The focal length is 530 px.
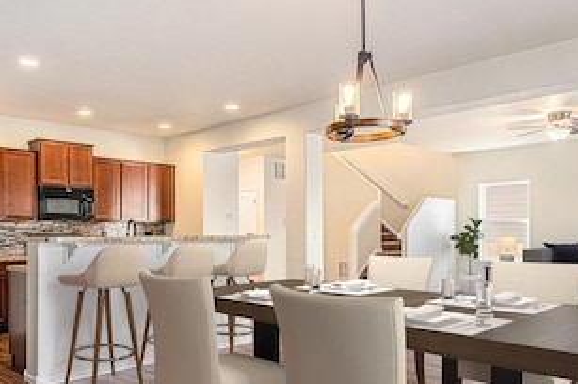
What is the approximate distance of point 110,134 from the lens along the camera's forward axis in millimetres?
6998

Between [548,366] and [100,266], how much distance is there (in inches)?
109

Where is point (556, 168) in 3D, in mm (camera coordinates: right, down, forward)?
(4156, -319, 8873)

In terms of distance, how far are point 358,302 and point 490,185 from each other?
347 inches

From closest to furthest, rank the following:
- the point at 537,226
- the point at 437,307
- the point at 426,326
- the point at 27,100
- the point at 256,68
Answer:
the point at 426,326, the point at 437,307, the point at 256,68, the point at 27,100, the point at 537,226

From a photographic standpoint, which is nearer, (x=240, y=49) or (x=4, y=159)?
(x=240, y=49)

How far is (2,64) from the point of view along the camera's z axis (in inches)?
167

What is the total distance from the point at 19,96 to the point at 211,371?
14.2ft

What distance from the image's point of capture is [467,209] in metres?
9.78

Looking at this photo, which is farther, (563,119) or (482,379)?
(563,119)

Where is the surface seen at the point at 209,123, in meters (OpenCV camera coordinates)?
(-1.01, -0.83, 6.64)

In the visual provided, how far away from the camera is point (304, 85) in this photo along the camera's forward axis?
201 inches

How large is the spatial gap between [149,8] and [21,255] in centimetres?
396

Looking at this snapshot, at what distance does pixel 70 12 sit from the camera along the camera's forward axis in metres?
3.34

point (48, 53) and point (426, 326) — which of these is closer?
point (426, 326)

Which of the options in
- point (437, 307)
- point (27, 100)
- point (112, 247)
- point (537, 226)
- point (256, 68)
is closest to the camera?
point (437, 307)

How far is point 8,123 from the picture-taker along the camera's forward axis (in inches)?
237

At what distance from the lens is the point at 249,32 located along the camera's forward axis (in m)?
3.79

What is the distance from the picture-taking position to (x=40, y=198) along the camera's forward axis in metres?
5.95

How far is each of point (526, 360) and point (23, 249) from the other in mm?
5910

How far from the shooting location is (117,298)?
166 inches

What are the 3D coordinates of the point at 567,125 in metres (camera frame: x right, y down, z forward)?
(3.08, -0.71, 6.37)

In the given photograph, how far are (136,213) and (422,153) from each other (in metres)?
5.18
